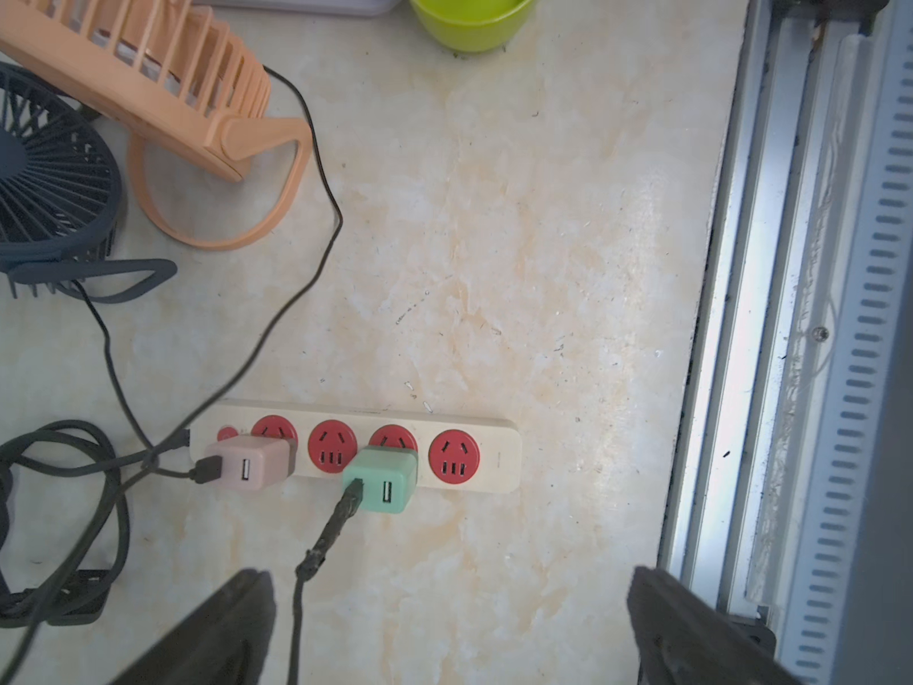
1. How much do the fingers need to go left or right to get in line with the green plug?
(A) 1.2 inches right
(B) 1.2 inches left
B
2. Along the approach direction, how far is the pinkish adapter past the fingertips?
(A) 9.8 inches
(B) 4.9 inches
B
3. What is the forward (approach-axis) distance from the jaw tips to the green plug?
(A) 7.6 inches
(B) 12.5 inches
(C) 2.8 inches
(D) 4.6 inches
D
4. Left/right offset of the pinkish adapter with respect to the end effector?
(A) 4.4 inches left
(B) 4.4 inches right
A
